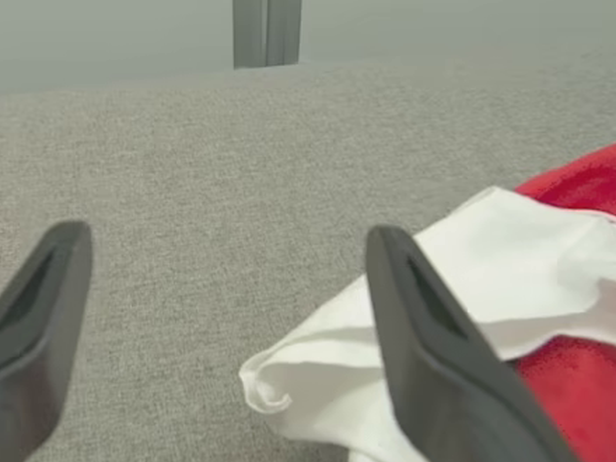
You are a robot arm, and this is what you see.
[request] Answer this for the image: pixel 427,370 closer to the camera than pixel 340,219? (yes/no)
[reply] yes
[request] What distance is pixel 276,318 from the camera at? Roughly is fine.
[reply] ~25 cm
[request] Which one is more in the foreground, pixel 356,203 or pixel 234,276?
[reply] pixel 234,276
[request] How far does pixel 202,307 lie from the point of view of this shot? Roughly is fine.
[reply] ~25 cm
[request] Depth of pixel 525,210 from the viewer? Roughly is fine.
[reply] ~20 cm
